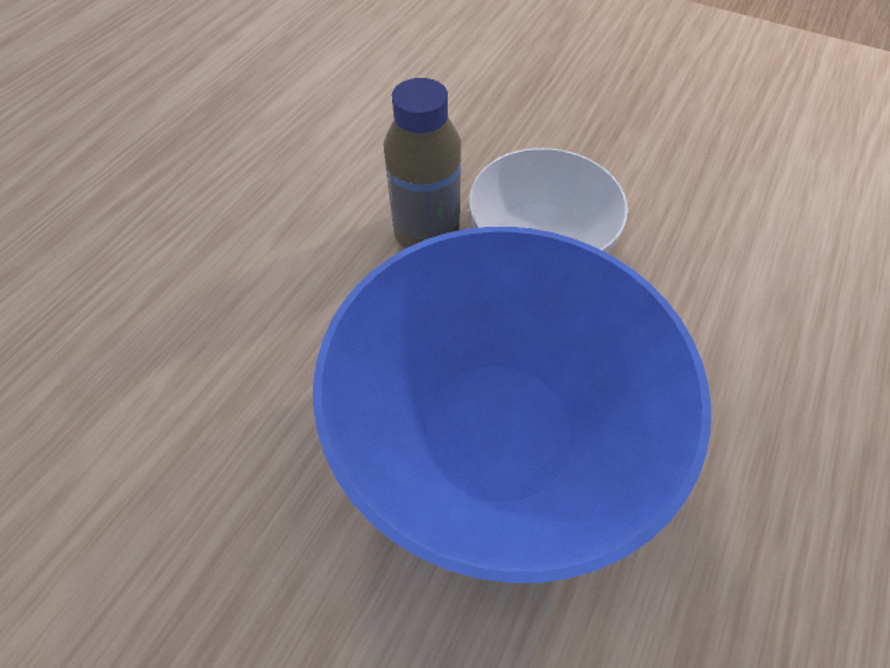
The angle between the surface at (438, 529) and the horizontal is 54 deg.
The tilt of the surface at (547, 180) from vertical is 37 deg.
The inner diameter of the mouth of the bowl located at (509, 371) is 0.166 m.
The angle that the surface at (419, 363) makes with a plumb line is 44 deg.
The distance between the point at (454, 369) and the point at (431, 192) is 0.104 m.
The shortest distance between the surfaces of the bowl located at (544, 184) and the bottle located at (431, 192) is 0.006 m.
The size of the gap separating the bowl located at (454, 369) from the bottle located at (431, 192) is 0.045 m.
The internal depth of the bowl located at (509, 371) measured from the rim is 0.066 m.
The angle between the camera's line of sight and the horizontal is 58 deg.
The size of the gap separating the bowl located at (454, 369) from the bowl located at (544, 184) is 0.018 m.
